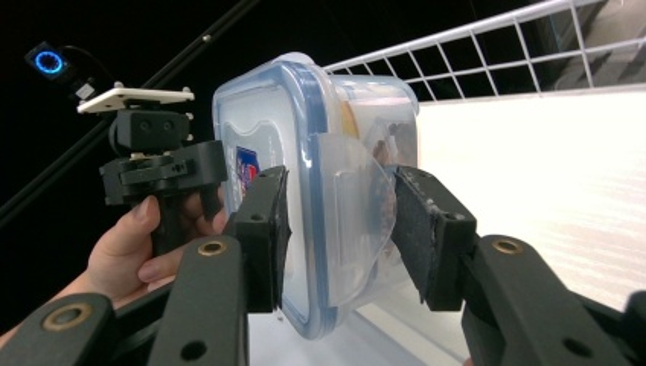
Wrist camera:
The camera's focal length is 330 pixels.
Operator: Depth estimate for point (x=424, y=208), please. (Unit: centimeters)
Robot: Approx. 8.5 centimeters
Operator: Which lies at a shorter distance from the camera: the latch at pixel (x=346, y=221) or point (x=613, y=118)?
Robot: The latch at pixel (x=346, y=221)
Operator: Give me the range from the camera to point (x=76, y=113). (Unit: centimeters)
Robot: Approx. 99.2 centimeters
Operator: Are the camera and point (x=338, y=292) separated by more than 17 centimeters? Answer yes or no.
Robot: No
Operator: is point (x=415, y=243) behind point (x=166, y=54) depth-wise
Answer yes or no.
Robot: No
